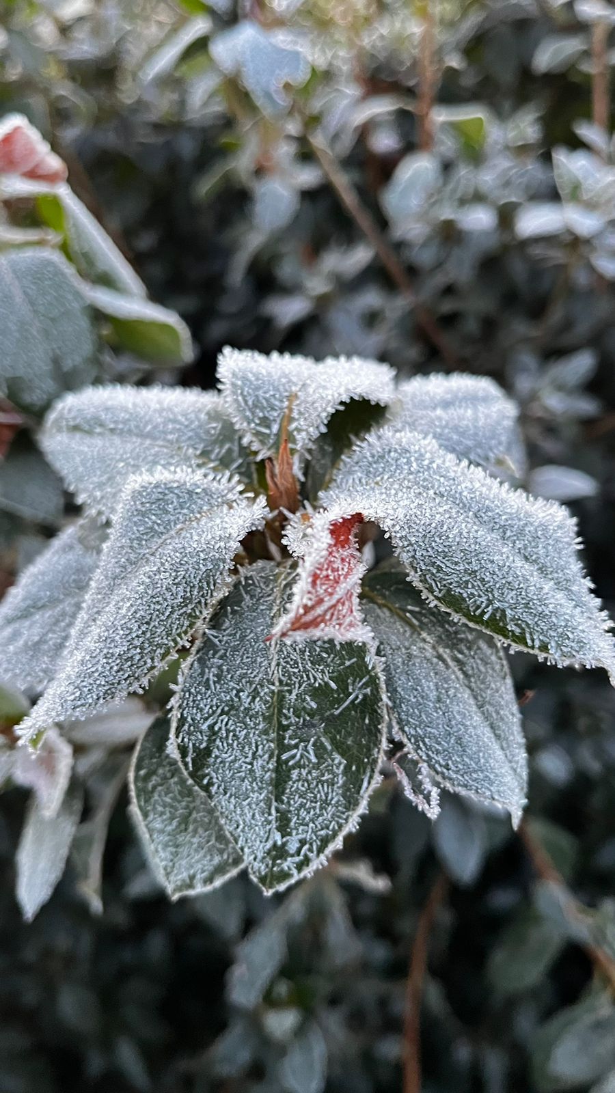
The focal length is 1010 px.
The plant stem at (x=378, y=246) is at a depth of 0.284 metres.
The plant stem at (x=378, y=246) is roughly 0.004 metres across.
